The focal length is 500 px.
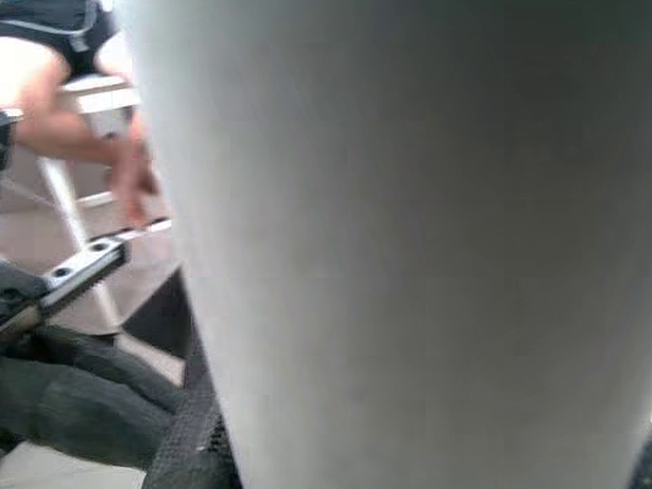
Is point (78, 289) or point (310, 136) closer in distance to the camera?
point (310, 136)

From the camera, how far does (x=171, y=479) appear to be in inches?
2.41

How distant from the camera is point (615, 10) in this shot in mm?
36

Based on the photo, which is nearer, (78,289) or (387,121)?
(387,121)

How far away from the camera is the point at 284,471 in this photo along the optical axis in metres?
0.06

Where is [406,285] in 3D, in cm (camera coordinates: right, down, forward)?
(0.8, 0.4, 4.7)

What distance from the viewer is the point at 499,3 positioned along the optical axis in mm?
37

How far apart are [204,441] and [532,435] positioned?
41 mm

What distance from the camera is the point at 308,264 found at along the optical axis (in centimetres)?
4.8

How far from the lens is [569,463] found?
0.06 m

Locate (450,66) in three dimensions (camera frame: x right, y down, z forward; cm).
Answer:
(1.0, -1.4, 3.9)

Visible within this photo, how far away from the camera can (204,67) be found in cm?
4.3

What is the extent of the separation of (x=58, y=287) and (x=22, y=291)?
0.046 ft

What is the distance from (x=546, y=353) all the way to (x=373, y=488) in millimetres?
27

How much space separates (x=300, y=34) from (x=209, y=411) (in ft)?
0.16

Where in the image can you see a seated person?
[42, 58]

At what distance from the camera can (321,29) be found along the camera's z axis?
39 mm
